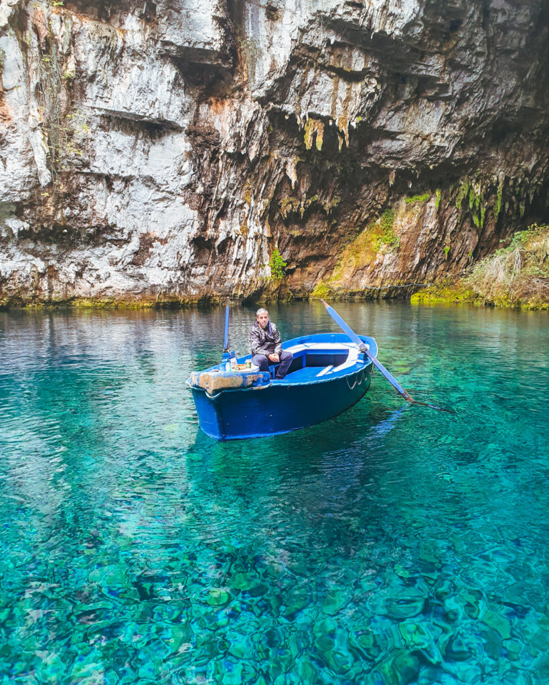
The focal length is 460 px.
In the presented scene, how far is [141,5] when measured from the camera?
22172mm

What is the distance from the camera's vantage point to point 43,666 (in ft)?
9.52

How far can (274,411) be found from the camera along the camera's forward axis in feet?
21.2

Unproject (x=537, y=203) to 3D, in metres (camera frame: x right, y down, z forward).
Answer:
(18.60, -9.84, 32.69)

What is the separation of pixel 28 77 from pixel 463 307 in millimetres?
25687

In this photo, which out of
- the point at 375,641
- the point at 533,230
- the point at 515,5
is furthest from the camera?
the point at 533,230

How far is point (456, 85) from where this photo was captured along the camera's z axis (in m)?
25.0

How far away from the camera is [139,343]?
47.8 ft

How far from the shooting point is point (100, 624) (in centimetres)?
323

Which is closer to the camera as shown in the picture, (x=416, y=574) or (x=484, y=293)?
(x=416, y=574)

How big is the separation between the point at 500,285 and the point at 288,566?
2500cm

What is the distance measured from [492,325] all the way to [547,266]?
25.0 ft

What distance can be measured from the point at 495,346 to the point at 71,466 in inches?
474

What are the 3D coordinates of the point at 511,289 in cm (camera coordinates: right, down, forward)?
(1265, -280, 2461)

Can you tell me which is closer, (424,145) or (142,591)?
(142,591)

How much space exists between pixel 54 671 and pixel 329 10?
26046mm

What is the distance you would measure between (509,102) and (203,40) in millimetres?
16687

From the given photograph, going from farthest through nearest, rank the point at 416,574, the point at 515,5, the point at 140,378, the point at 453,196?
the point at 453,196 > the point at 515,5 > the point at 140,378 > the point at 416,574

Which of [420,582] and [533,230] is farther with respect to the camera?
[533,230]

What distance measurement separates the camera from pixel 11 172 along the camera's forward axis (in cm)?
2327

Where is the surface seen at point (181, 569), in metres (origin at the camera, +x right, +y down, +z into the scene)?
(-0.77, 1.87, 3.81)

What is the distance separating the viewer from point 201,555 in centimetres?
401

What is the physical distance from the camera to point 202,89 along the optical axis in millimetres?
25625
